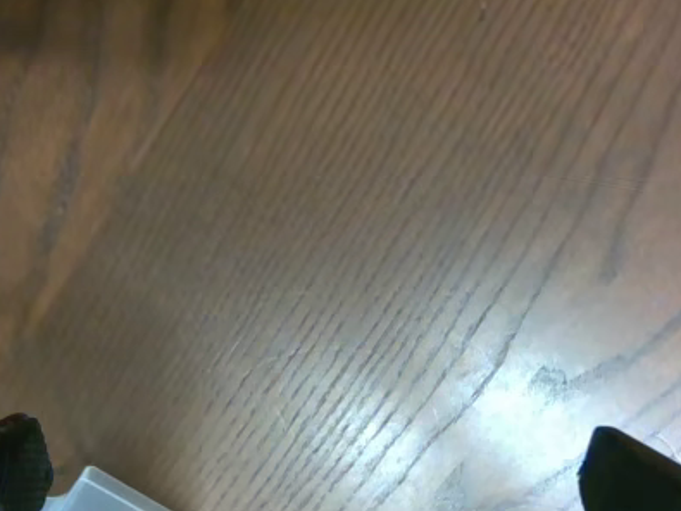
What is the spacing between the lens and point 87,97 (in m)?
0.20

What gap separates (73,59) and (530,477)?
254 mm

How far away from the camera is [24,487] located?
0.282ft

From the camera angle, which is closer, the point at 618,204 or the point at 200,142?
the point at 200,142

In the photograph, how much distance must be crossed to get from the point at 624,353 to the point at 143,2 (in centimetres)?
23.5

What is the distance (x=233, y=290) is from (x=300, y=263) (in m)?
0.03

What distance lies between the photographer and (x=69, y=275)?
21.0 centimetres

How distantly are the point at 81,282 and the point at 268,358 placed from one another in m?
0.08

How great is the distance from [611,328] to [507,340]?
0.04m

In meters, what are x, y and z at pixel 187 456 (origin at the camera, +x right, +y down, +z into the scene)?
(-0.065, 0.086, 0.233)

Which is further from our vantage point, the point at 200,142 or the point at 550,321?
the point at 550,321

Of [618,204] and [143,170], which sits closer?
[143,170]

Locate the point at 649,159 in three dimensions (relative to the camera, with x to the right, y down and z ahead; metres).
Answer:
(0.120, -0.037, 0.224)

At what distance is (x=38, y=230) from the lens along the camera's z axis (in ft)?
0.67

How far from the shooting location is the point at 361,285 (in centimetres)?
22.3

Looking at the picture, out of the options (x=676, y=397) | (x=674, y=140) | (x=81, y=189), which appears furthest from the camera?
(x=676, y=397)

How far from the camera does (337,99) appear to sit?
205 millimetres

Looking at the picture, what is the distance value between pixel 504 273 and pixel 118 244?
152 mm

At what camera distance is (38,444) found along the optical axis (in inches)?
3.61

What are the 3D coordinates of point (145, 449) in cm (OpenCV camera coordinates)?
(-8.3, 8.2, 23.1)

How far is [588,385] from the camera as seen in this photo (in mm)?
246

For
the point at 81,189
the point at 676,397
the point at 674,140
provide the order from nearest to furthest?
1. the point at 81,189
2. the point at 674,140
3. the point at 676,397

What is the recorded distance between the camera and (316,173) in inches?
8.31
